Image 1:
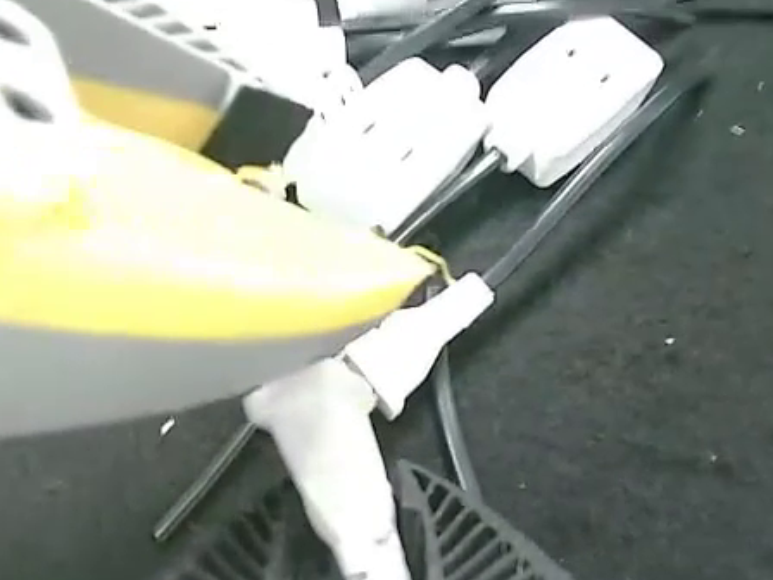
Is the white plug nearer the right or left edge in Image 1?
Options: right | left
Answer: right
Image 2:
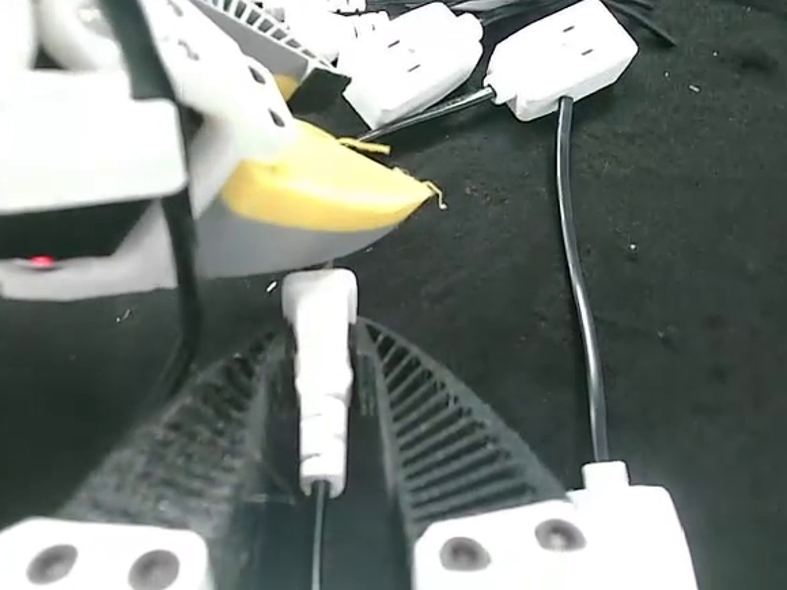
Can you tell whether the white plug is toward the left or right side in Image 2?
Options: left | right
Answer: right
